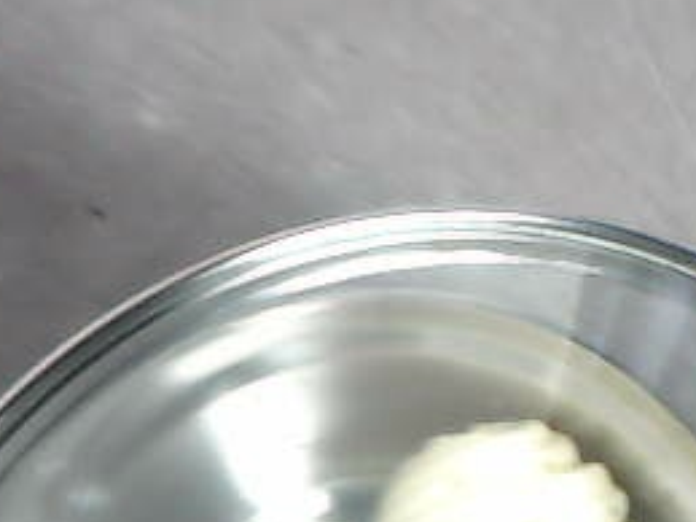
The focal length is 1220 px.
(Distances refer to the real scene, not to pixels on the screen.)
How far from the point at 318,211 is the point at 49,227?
3.37 inches

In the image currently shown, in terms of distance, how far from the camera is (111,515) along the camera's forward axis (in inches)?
6.37

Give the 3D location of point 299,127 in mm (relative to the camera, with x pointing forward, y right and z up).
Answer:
(433, -16, 45)

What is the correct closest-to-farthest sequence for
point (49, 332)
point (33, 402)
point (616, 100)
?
1. point (33, 402)
2. point (49, 332)
3. point (616, 100)

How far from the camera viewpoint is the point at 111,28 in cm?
45.0

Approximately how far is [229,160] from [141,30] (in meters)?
0.06

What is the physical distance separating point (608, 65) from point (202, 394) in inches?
12.17

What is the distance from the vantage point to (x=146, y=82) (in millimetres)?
441

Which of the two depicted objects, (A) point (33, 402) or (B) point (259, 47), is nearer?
(A) point (33, 402)

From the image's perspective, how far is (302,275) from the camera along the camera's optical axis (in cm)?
16.9

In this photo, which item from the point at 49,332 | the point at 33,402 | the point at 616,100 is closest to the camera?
the point at 33,402

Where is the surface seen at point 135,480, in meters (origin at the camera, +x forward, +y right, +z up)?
(0.163, -0.028, -0.029)

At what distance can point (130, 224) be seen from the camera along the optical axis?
419 mm

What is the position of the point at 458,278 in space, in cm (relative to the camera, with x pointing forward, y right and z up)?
(17.1, 1.5, -0.2)

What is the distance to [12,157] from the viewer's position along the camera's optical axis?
430mm

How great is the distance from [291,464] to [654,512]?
0.173ft

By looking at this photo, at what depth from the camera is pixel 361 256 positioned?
0.558 feet

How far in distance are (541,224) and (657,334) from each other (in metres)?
0.02

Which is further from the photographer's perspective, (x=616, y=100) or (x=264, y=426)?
(x=616, y=100)

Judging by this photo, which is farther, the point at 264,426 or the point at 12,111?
the point at 12,111

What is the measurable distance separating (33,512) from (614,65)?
329 millimetres

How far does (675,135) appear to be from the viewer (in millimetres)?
428

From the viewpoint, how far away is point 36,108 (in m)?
0.44
